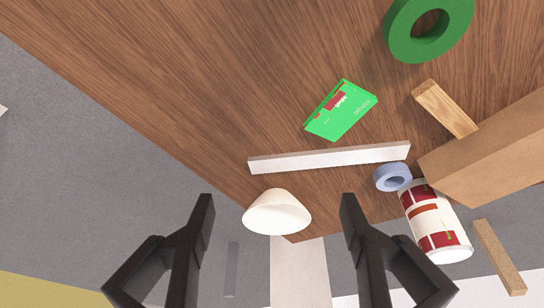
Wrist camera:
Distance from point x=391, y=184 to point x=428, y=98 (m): 0.173
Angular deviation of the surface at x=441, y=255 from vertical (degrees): 89
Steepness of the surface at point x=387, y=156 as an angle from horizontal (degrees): 0
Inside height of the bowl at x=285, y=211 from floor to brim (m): 0.045
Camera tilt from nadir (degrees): 49
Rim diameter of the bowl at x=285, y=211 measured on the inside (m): 0.115
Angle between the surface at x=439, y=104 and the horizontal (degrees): 0
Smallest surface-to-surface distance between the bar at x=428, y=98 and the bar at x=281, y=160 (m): 0.046
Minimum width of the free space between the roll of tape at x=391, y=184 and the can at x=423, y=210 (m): 0.013
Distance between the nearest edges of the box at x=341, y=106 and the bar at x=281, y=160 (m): 0.023
